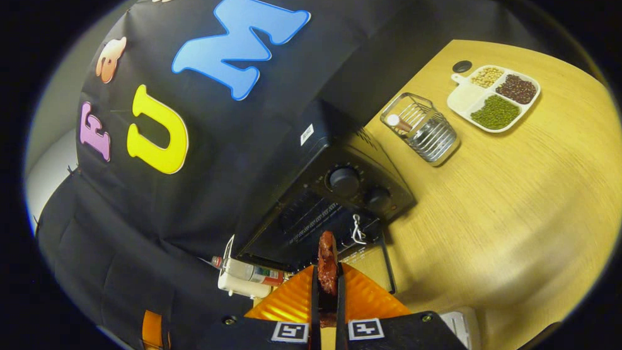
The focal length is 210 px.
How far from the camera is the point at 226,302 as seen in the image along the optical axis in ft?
3.117

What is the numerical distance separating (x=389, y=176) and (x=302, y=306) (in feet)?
0.699

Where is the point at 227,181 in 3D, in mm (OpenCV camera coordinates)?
(-303, 26, 685)

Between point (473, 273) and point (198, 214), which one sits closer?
point (473, 273)

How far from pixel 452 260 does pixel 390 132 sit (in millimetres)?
343

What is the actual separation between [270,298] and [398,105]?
0.385m

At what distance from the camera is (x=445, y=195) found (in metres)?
0.235

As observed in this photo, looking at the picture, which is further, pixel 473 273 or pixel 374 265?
pixel 374 265

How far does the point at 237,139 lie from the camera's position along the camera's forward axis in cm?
58.9

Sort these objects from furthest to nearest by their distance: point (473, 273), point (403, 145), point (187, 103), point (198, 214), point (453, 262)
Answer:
point (198, 214) → point (187, 103) → point (403, 145) → point (453, 262) → point (473, 273)

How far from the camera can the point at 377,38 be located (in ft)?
1.279

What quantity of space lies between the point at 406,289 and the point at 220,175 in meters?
0.668

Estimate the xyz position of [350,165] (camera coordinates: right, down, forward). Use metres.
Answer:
(0.045, -0.013, 0.232)

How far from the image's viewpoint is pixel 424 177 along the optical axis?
28.6 cm

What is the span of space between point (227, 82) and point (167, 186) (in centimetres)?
53.5

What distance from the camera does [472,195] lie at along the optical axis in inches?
7.63

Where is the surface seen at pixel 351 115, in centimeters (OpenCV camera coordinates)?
(11.2, -19.3, 54.0)

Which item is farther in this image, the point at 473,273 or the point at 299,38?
the point at 299,38

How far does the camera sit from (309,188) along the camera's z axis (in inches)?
9.79

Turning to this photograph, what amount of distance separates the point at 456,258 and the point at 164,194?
0.958m

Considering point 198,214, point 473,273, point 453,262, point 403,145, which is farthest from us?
point 198,214

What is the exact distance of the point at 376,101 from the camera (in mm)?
508

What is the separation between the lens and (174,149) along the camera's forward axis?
57.3 centimetres
